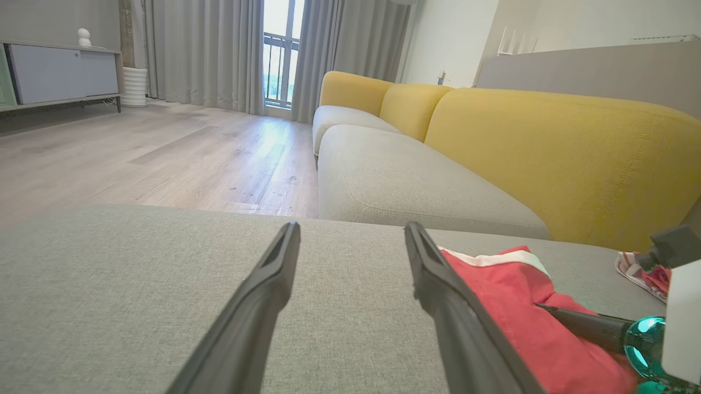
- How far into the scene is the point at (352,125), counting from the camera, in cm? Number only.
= 146.1
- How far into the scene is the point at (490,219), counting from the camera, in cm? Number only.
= 63.2
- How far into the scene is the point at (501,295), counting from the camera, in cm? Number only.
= 22.6
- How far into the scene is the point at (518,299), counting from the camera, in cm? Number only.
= 23.2
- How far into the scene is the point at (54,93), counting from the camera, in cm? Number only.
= 157.0
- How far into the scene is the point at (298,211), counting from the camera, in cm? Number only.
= 120.7
